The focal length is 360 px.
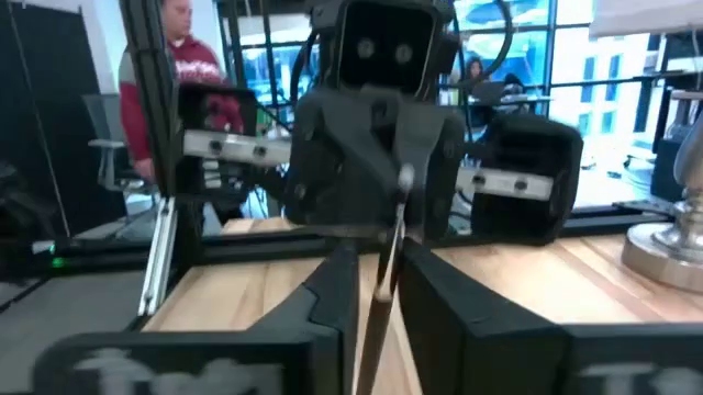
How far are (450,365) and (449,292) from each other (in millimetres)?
14

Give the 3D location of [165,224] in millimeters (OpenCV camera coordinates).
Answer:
(-247, 41, 478)

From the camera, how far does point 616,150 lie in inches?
163.23

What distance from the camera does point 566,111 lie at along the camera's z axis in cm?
444.7

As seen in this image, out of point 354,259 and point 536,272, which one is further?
point 536,272

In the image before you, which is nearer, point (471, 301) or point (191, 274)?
point (471, 301)

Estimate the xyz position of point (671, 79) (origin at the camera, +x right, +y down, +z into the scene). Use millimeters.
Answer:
(2925, -1038, 3199)

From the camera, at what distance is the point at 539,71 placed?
439.5 centimetres

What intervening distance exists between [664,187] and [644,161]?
958 millimetres

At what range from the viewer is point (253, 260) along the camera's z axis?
1.735 feet

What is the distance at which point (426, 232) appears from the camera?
153 millimetres

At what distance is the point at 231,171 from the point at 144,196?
3.467m

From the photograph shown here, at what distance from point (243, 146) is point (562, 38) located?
5.214 meters

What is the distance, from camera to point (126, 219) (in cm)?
300.4

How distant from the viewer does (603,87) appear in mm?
4242

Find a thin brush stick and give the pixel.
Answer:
(383, 279)

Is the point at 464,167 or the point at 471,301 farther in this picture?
the point at 464,167

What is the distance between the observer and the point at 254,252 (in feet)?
1.726
